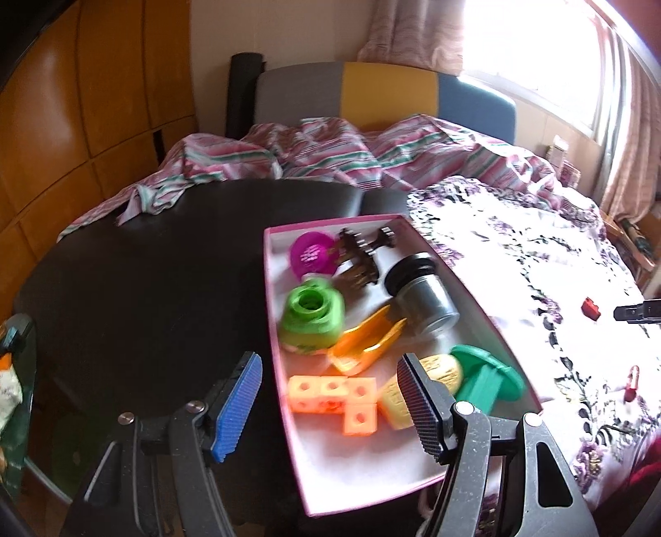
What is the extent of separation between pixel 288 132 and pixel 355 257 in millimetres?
781

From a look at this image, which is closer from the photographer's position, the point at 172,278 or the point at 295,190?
the point at 172,278

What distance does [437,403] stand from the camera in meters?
0.077

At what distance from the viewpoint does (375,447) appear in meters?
0.152

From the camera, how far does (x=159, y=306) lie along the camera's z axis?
257 millimetres

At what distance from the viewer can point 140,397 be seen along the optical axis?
0.174 meters

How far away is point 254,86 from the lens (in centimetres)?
82.4

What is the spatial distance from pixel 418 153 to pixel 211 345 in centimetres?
71.9

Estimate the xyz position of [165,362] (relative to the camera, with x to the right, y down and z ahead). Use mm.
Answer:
(-159, 71, 205)

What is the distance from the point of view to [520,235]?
38.9 centimetres

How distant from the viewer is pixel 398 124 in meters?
0.693

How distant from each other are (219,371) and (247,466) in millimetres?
88

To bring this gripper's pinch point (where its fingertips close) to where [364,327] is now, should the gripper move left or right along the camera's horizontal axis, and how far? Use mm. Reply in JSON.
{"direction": "right", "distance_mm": 29}

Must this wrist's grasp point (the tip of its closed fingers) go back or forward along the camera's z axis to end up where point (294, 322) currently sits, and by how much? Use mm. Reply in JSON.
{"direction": "forward", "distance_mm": 61}

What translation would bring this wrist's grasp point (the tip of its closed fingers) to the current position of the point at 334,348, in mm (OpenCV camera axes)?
(5, 11, 61)

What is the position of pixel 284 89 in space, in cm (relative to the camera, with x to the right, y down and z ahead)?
(-18.1, -81.9, 79.1)

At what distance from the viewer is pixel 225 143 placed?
60.0 centimetres

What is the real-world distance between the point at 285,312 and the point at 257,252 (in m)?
0.154

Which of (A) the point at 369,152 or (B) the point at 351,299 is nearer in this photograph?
(B) the point at 351,299

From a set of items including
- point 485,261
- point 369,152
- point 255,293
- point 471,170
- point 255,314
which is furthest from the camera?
point 369,152

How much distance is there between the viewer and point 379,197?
456 mm

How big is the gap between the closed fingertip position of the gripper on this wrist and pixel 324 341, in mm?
59

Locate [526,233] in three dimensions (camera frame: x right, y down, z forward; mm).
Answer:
(408, -114, 396)

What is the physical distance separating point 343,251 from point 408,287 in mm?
71

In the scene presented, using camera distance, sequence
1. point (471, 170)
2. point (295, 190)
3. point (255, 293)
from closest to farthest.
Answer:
point (255, 293), point (295, 190), point (471, 170)

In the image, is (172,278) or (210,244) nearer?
(172,278)

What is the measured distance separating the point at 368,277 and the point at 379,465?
0.544 ft
